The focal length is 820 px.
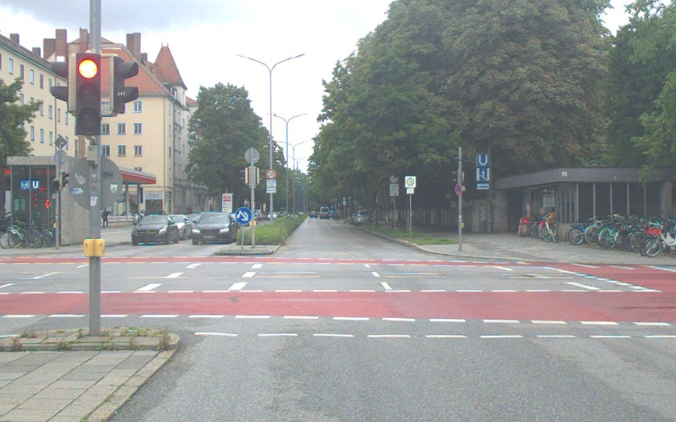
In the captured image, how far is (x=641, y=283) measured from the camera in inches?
679

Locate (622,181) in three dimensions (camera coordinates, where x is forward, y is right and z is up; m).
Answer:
(39.63, 13.69, 1.36)

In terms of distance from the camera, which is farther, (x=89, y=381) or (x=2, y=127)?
(x=2, y=127)

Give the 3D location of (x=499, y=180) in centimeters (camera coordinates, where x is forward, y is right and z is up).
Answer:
(4619, 906, 164)

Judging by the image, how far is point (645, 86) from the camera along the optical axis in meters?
37.4

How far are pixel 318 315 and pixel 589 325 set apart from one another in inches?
148

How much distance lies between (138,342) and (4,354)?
1.37 metres

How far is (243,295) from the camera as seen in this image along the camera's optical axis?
1497 cm

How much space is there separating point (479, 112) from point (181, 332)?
37873mm

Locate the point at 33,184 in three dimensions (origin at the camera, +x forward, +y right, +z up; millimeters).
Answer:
(36640, -13551, 1156)

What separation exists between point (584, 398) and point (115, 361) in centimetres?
440

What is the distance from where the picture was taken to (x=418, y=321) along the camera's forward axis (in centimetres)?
1136

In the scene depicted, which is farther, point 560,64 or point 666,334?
point 560,64

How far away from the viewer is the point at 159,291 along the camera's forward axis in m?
15.7

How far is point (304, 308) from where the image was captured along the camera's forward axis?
42.4ft

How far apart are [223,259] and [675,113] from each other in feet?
54.9

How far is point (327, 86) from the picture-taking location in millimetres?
73074

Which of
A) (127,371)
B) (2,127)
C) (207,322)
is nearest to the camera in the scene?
(127,371)

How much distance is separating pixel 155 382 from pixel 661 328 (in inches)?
273

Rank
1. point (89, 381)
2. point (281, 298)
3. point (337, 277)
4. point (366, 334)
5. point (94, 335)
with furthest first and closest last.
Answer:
point (337, 277), point (281, 298), point (366, 334), point (94, 335), point (89, 381)

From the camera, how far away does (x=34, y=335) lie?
30.2 feet

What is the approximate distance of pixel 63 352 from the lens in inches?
340

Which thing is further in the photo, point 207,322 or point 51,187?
point 51,187
